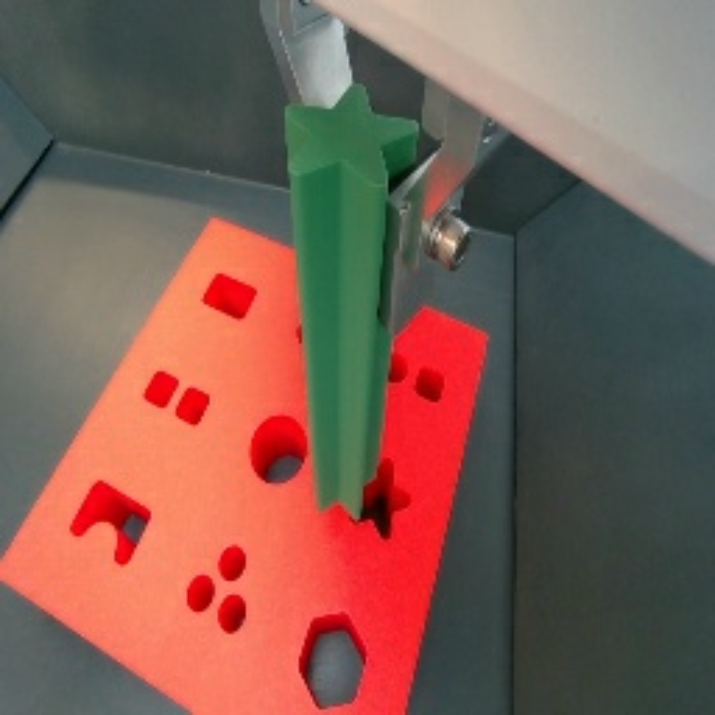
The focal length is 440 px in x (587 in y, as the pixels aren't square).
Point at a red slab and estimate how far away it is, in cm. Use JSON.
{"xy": [227, 587], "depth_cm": 23.9}
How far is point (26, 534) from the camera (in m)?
0.25
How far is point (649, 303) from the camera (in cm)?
28.6
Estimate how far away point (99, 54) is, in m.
0.41
